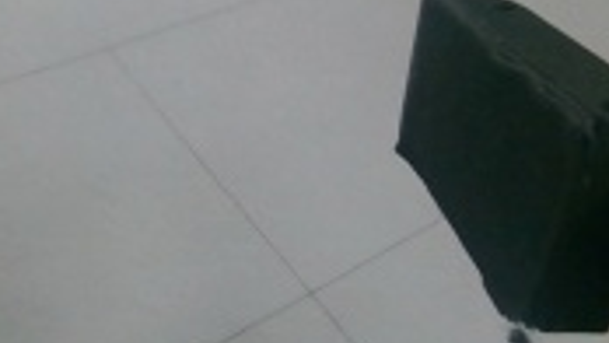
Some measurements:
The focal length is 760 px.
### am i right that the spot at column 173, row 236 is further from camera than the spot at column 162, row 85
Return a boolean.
False

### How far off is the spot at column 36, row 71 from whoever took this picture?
8.0 inches.

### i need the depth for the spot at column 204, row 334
6.5 inches.

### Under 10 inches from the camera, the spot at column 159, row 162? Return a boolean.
True

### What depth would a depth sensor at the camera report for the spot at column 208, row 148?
7.8 inches.

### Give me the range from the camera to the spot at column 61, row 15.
8.7 inches.

